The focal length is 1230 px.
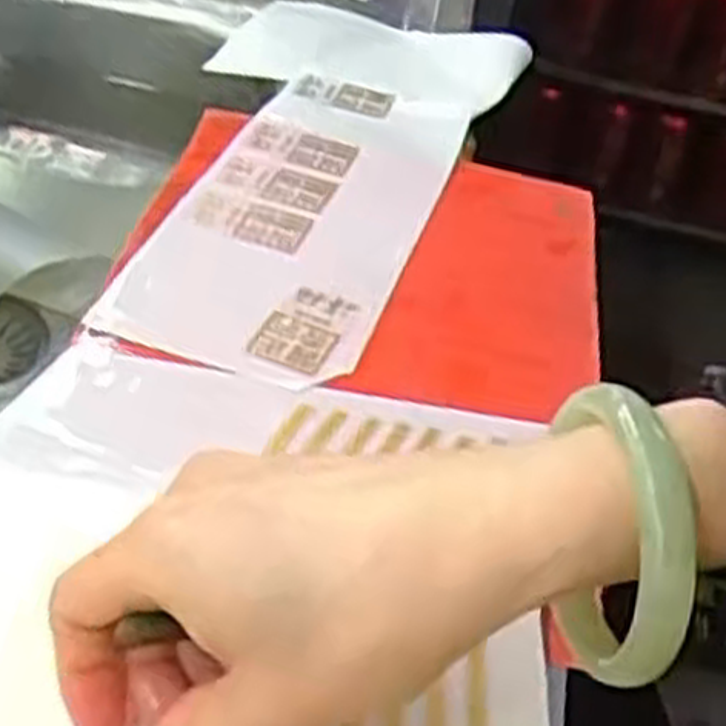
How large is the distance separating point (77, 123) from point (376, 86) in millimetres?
209

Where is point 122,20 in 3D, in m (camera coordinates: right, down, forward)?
(-0.154, -0.218, 0.769)

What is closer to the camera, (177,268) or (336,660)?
(336,660)

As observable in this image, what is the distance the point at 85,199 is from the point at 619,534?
0.497m

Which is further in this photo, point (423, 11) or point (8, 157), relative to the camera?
point (423, 11)

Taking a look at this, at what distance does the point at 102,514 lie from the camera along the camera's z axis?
1.409 feet

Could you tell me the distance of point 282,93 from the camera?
694mm

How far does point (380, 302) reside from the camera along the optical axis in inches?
21.56

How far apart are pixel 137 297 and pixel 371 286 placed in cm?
10.4

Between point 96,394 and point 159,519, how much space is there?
159 mm

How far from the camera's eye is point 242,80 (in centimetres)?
73.0

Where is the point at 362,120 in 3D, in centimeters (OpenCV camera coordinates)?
(0.0, -13.5, 67.6)

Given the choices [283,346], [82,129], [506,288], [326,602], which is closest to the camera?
[326,602]

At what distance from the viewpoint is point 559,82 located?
1.762 metres

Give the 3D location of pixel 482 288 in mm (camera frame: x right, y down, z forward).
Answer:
(54, -34, 559)

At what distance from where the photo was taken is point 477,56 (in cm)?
73.0

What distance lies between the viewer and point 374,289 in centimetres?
55.3

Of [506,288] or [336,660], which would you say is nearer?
[336,660]

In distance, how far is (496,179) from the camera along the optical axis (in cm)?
63.4

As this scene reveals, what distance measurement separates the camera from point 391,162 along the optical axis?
61.4 centimetres

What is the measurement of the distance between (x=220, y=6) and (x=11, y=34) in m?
0.136

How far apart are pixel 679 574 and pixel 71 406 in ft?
0.812

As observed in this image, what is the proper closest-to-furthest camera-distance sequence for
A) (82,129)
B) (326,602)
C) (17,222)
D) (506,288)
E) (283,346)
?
1. (326,602)
2. (283,346)
3. (506,288)
4. (17,222)
5. (82,129)
